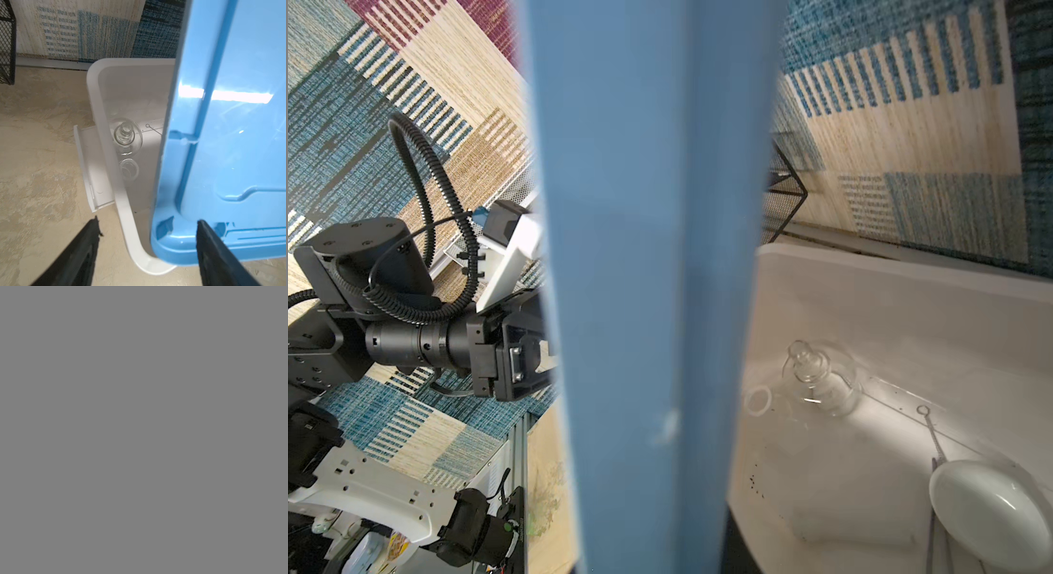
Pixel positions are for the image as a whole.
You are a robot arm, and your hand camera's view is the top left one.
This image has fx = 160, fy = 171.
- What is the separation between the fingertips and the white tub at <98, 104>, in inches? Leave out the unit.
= 5.4
